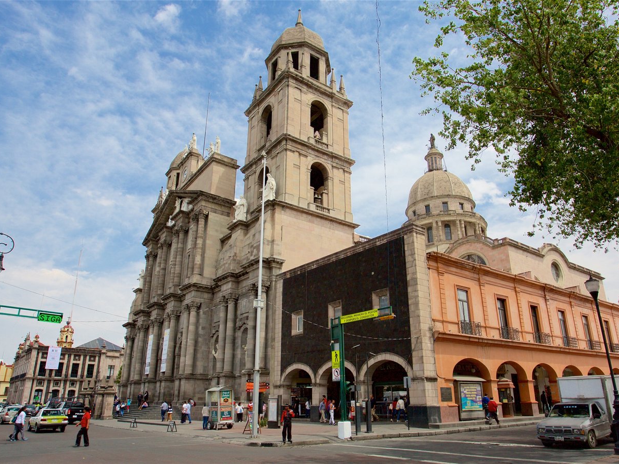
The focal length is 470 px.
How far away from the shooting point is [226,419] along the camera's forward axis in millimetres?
26487

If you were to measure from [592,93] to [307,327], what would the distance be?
805 inches

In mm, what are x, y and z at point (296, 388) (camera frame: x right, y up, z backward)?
(-907, -10692, -31972)

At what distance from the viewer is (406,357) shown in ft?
74.9

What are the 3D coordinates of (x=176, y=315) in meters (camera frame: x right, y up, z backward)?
(-12.61, -7.93, -44.30)

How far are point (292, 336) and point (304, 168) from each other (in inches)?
583

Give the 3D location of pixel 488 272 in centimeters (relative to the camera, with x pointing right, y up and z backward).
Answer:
(1032, -234, -2694)

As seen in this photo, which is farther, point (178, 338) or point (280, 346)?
point (178, 338)

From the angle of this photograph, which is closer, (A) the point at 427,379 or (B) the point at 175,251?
(A) the point at 427,379

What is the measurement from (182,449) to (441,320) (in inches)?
532

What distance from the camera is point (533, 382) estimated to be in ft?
93.3

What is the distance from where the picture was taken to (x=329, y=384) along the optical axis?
2995cm

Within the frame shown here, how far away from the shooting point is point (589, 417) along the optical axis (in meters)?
15.4

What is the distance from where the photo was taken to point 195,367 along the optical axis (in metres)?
39.2

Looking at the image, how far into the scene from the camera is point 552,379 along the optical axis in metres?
29.8

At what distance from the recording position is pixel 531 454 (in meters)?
12.7

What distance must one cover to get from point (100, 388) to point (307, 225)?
24.8 meters

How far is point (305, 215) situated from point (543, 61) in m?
24.1

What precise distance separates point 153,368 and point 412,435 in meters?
33.2

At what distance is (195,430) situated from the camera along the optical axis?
84.8 feet

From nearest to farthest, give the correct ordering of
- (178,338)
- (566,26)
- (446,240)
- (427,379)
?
(566,26) → (427,379) → (178,338) → (446,240)

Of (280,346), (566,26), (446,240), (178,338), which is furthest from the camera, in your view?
(446,240)

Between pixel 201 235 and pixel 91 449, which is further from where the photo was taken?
pixel 201 235
